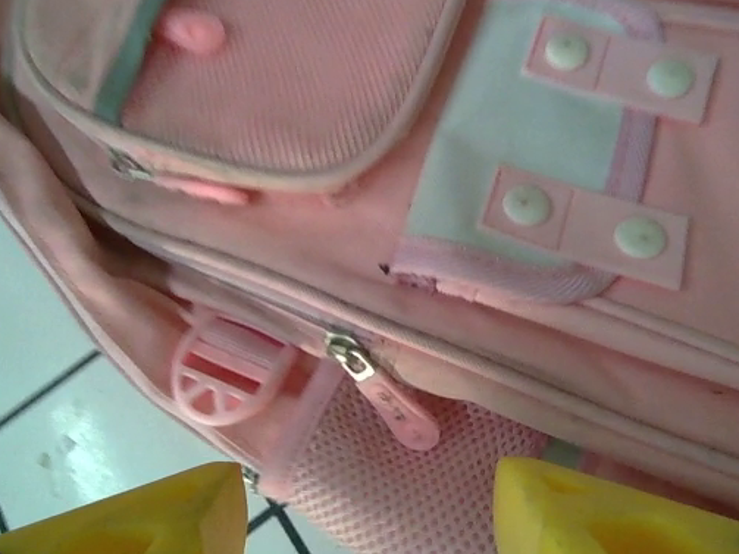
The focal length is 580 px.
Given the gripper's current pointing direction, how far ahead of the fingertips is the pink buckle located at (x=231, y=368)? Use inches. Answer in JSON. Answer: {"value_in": 3.1}
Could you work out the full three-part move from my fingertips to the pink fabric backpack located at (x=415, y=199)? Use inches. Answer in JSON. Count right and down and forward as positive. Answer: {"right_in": 0.6, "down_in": -0.6, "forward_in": 3.9}
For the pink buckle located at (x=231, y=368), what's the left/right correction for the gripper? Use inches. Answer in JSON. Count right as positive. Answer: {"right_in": -1.6}
